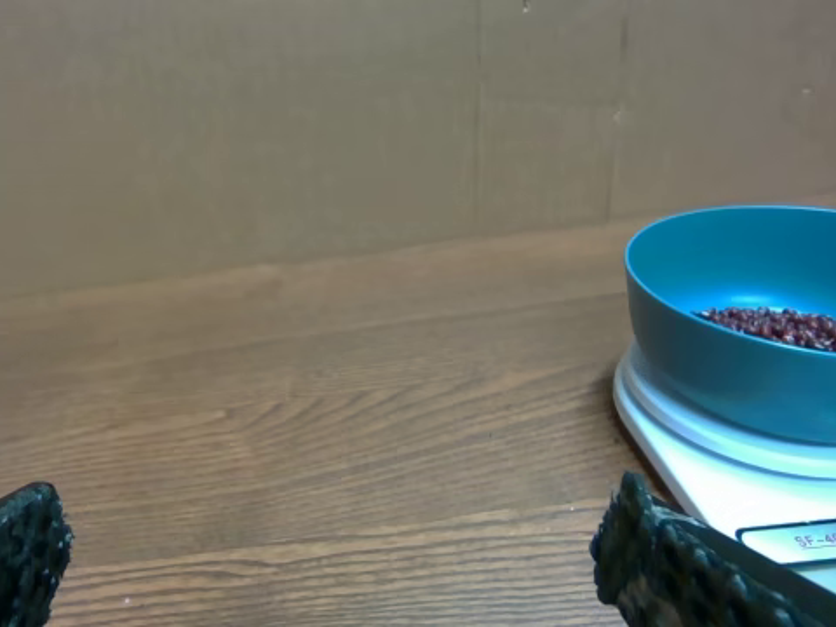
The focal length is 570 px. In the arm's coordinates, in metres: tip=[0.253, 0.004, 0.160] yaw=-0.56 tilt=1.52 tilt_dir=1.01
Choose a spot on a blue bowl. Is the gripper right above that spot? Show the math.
Blue bowl: pixel (800, 258)
Spot straight below the gripper: below the picture
Error right in the picture ≈ 0.277 m
Error up in the picture ≈ 0.254 m
Picture right, in the arm's axes = (cos(yaw), sin(yaw)) = (cos(-0.56), sin(-0.56)) = (0.847, -0.531)
Picture up, in the arm's axes = (-sin(yaw), cos(yaw)) = (0.531, 0.847)
Move = error right × picture right + error up × picture up = 0.277 × (0.847, -0.531) + 0.254 × (0.531, 0.847) = (0.369, 0.068) m
Goal = tip + move = (0.253, 0.004) + (0.369, 0.068) = (0.622, 0.072) m
Length of the move = √(0.369² + 0.068²) = 0.375 m
Lined up (within 0.02 m)? 0.375 ≥ 0.02, so no
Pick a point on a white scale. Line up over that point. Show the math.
White scale: pixel (796, 497)
Spot straight below the gripper: below the picture
Error right in the picture ≈ 0.198 m
Error up in the picture ≈ 0.121 m
Picture right, in the arm's axes = (cos(yaw), sin(yaw)) = (cos(-0.56), sin(-0.56)) = (0.847, -0.531)
Picture up, in the arm's axes = (-sin(yaw), cos(yaw)) = (0.531, 0.847)
Move = error right × picture right + error up × picture up = 0.198 × (0.847, -0.531) + 0.121 × (0.531, 0.847) = (0.232, -0.003) m
Goal = tip + move = (0.253, 0.004) + (0.232, -0.003) = (0.485, 0.001) m
Length of the move = √(0.232² + (-0.003)²) = 0.232 m
Lined up before the move (within 0.02 m)? 0.232 ≥ 0.02, so no
